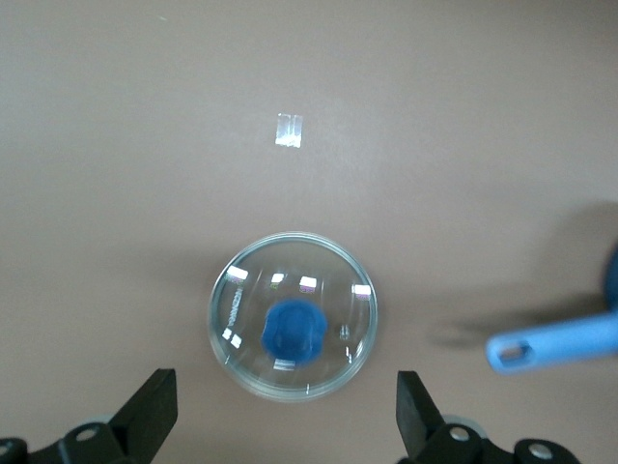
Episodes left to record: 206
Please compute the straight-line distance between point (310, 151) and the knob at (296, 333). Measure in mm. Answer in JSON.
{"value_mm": 175}
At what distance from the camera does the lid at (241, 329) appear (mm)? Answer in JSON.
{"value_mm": 384}
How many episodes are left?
There are 206 episodes left to record.
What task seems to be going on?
Picking up a lid
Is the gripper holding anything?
No, the gripper is open and isn't holding anything.
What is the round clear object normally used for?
Covering a pot or pan
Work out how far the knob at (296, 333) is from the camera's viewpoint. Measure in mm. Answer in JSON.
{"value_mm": 332}
